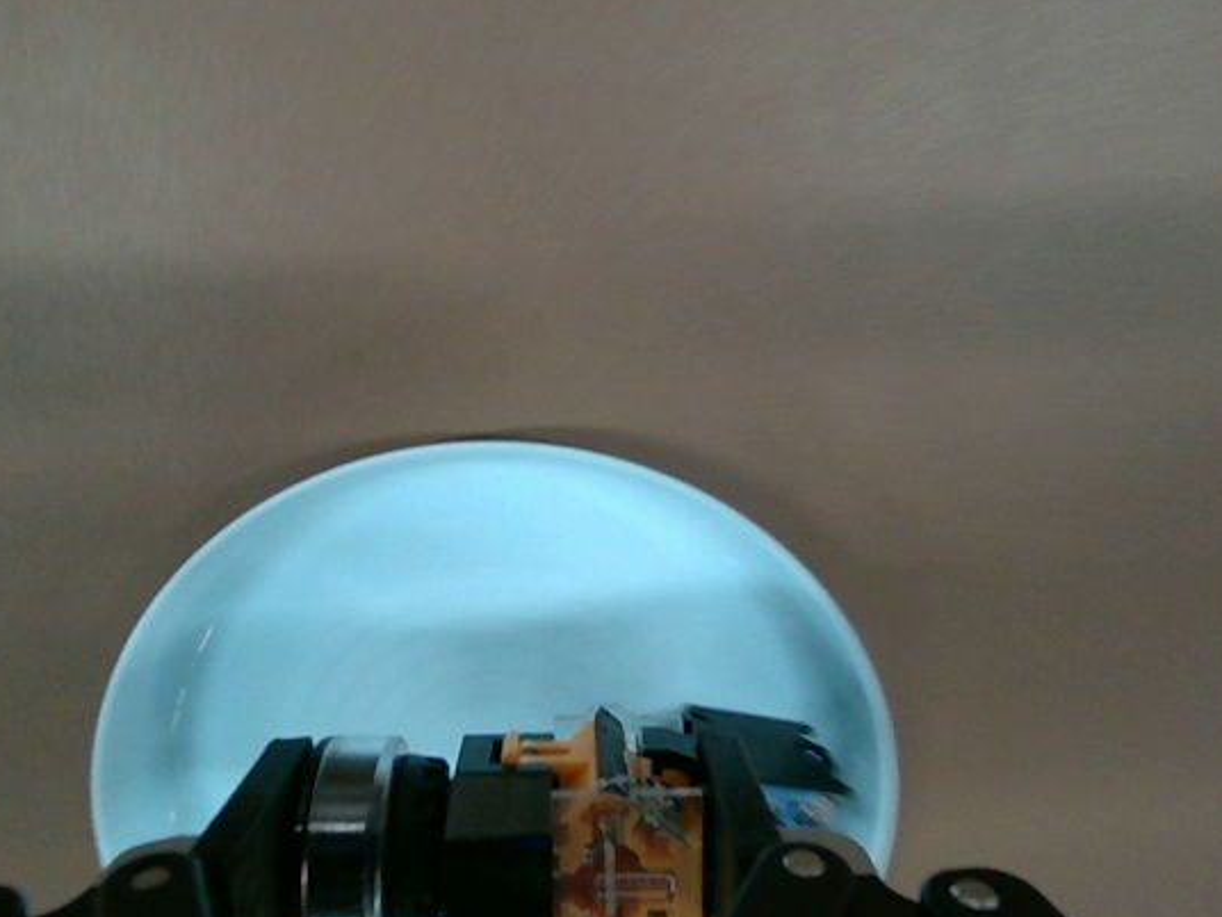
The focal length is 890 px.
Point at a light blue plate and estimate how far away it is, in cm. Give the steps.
Location: (489, 566)
Opposite edges: (123, 649), (866, 660)
Apparent span = √((866 − 123)² + (660 − 649)²) = 743 px
Actual span ≈ 16.3 cm
Distance from the camera = focal length × actual span / apparent span = 890 × 16.3 / 743 = 19.5 cm
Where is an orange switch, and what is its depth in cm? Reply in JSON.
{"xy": [623, 877], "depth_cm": 13.9}
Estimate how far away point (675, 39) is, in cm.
18.1
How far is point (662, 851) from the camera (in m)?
0.14
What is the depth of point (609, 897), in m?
0.14
